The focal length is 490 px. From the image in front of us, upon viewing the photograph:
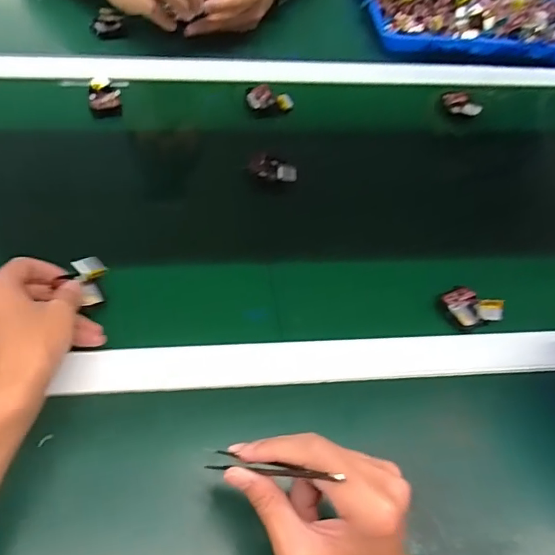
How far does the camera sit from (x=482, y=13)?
32.34 inches

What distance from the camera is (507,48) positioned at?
2.708 feet

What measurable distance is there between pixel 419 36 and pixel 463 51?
7.0 cm

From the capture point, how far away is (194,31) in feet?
2.358

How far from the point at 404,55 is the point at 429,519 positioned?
0.666 metres

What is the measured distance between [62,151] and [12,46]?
18.6 cm

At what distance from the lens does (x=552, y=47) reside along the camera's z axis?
0.827 m

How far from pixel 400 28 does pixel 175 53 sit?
12.90 inches

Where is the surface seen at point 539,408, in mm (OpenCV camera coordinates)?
(231, 126, 474)

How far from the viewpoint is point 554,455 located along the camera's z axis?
17.99 inches

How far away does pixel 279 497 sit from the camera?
286mm

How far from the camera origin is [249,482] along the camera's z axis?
0.288m

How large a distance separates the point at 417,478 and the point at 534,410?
145 millimetres

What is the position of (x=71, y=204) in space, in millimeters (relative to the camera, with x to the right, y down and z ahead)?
(-418, -140, 952)

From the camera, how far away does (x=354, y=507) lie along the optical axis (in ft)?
0.850

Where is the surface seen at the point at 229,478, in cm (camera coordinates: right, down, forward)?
(-3.1, 12.8, 28.8)

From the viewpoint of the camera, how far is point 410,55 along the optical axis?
817mm
